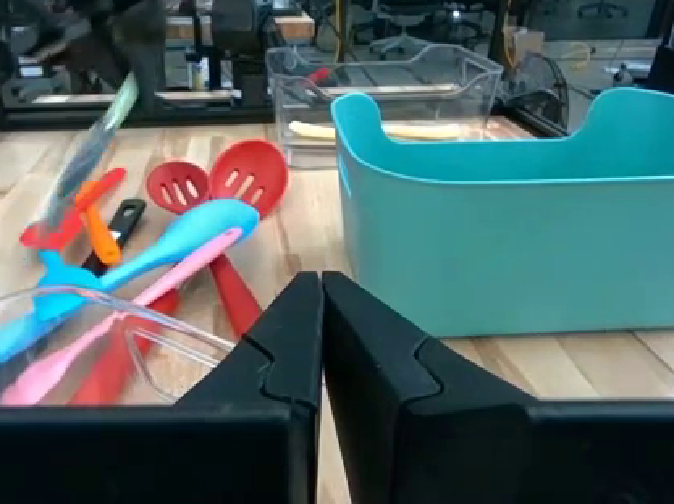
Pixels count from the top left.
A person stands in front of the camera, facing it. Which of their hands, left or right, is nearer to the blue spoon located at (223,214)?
right

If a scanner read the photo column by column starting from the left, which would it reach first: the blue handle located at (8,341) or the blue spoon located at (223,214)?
the blue handle

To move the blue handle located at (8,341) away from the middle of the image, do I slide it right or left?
left

